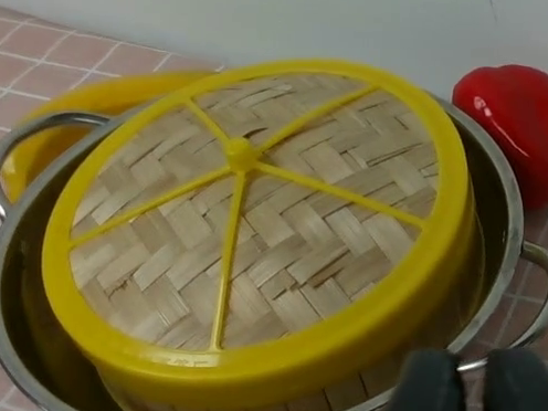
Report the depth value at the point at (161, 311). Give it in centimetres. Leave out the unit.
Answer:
48.3
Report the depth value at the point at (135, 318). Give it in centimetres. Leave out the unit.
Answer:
48.7
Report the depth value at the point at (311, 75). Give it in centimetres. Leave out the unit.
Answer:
57.8
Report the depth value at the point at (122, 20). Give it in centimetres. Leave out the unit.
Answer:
84.4
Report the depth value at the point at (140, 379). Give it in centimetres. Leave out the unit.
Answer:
47.2
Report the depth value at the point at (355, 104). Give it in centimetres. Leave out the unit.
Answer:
54.5
